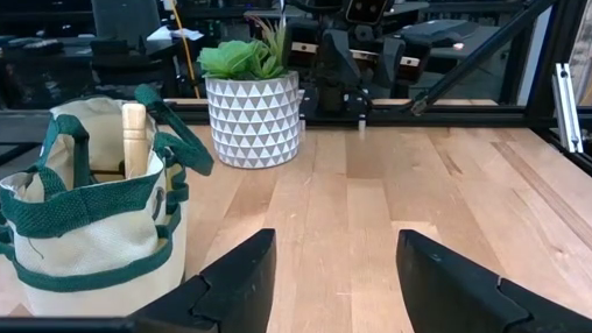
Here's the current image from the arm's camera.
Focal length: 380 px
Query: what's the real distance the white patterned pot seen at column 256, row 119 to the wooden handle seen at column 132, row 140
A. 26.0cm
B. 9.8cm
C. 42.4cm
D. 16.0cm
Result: A.
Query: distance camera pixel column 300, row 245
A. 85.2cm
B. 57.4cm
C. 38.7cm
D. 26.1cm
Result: C.
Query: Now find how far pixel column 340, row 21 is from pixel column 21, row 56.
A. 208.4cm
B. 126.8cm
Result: A.
